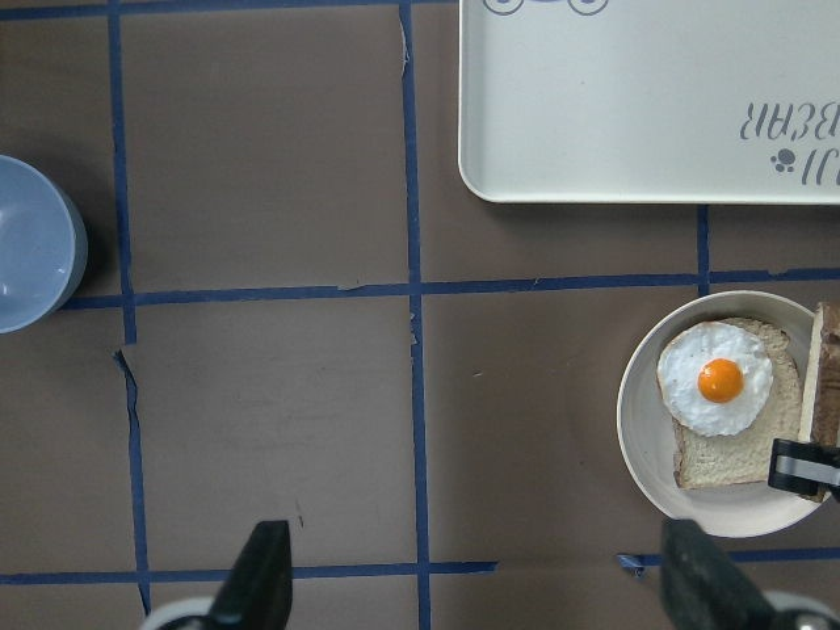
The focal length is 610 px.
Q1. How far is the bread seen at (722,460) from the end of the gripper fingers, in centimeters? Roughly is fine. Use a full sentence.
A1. From the fingertips, the distance to the bread seen at (722,460) comes to 41 cm.

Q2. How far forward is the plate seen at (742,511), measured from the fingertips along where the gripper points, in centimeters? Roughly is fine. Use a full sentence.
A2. The plate seen at (742,511) lies ahead of the gripper tips, along the gripper axis, by 33 cm.

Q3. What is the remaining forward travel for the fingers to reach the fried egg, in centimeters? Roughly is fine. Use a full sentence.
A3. In the pointing direction, the distance still to close between the jaws and the fried egg is 32 cm.

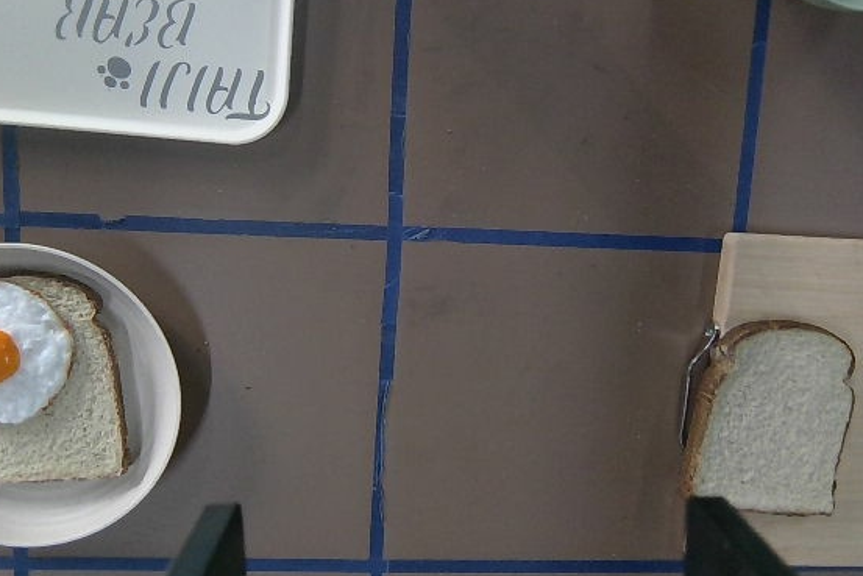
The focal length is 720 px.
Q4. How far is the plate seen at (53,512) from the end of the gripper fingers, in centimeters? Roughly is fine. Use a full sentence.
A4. From the fingertips, the distance to the plate seen at (53,512) comes to 42 cm.

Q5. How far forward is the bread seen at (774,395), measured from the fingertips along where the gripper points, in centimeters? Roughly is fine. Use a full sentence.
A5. The bread seen at (774,395) lies ahead of the gripper tips, along the gripper axis, by 32 cm.

